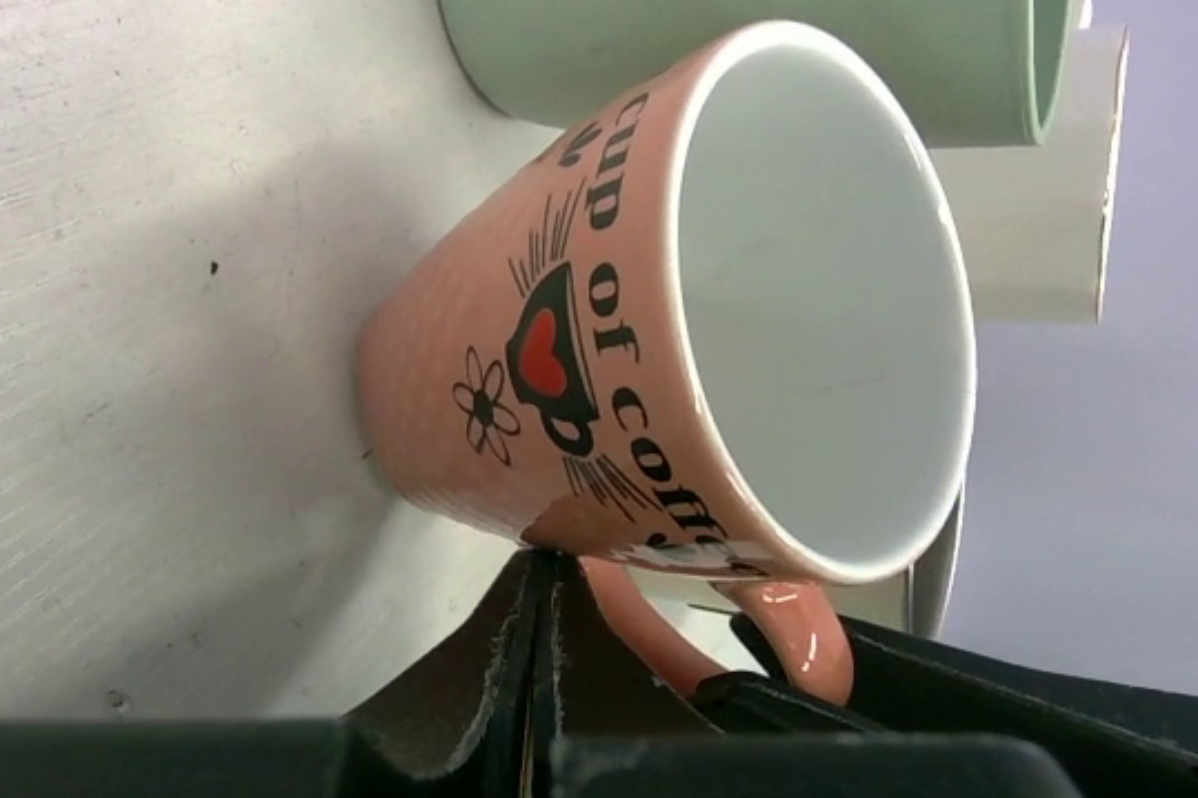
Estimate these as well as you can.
> Depth to the pale green cup at [563, 14], please.
a: 96.7 cm b: 14.9 cm c: 27.8 cm d: 51.9 cm
b
> Teleop here, how wide is the pink ceramic mug at [683, 358] so I can set the jaws?
a: 15.2 cm b: 8.0 cm
b
> What distance separates the pink ceramic mug at [683, 358] from the camera?
a: 5.1 cm b: 3.1 cm c: 8.4 cm
c
> how far apart the pale green cup at [563, 14] and the pink ceramic mug at [683, 358]
a: 9.5 cm b: 4.7 cm
a
